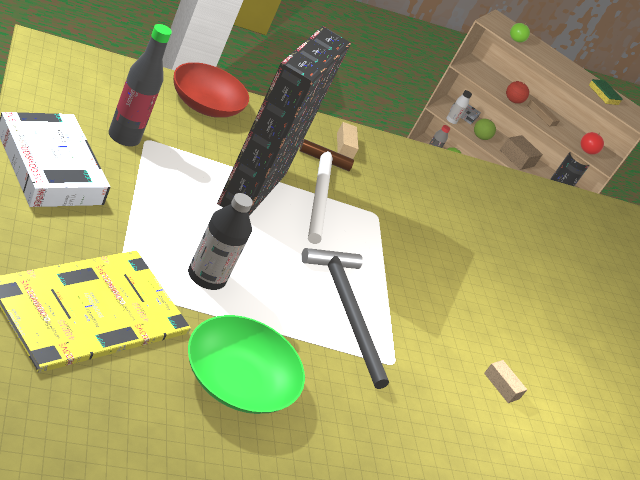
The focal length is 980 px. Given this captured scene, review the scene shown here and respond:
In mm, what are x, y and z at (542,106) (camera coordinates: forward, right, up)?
(3339, 760, 456)

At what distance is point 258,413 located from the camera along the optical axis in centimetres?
137.2

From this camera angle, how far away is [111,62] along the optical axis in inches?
76.19

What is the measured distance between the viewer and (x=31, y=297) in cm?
138.6

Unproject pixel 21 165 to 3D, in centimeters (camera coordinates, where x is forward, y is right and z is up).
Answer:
(155.7, -47.5, 11.9)

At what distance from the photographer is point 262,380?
1463 millimetres

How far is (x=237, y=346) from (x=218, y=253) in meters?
0.148

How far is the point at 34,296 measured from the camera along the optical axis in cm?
138.9

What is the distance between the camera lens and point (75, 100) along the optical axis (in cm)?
179.4

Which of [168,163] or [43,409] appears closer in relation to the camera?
[43,409]

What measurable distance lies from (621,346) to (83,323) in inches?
42.63

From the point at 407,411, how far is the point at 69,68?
0.913m

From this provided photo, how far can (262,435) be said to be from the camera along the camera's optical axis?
1.390 meters

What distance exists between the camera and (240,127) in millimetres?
1953

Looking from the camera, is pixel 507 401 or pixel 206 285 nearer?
pixel 206 285

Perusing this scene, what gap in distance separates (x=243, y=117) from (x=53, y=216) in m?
0.555
